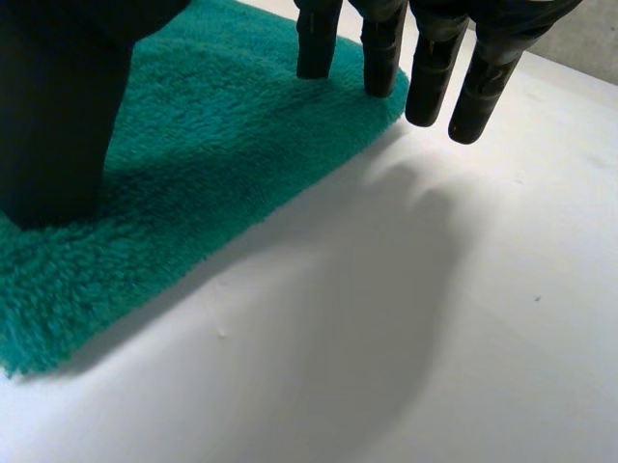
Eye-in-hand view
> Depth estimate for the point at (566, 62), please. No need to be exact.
52 centimeters
